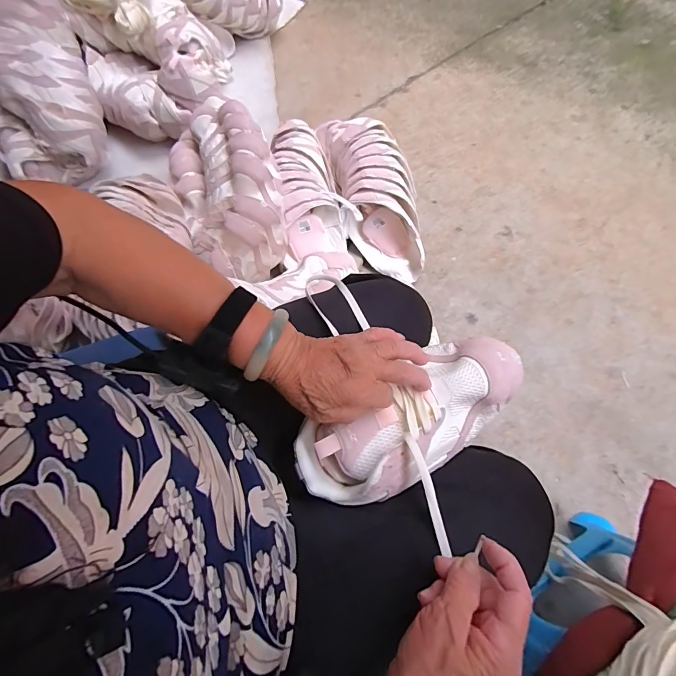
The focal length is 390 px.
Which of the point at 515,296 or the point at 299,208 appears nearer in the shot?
the point at 299,208

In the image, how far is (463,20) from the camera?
116.6 centimetres

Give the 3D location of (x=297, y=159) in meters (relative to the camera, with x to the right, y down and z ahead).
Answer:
(-0.088, -0.390, 0.822)

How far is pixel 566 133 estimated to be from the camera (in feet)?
3.291

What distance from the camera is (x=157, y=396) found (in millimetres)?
345

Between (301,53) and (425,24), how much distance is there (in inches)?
16.49

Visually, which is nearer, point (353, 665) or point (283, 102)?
point (353, 665)

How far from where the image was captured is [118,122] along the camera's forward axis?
3.150 ft

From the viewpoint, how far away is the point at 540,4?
119.0 centimetres

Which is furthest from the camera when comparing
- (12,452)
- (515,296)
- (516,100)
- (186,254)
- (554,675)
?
(516,100)

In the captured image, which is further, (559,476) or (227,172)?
(559,476)

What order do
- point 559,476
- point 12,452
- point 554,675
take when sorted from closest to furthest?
point 12,452, point 554,675, point 559,476

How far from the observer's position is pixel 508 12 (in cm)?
118.4

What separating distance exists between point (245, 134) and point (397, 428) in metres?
0.552

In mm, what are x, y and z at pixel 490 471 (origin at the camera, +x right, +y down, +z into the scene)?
(152, 131, 408)

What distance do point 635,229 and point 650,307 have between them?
20.2 cm

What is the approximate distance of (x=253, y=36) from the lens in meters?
1.105

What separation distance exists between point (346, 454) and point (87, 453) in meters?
0.219

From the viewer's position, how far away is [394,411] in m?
0.381

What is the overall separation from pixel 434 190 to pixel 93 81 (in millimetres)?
890

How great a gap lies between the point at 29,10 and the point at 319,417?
3.665 ft

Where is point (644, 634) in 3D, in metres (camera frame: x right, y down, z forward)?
(0.291, 0.278, 0.404)

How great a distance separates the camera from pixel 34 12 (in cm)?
79.9
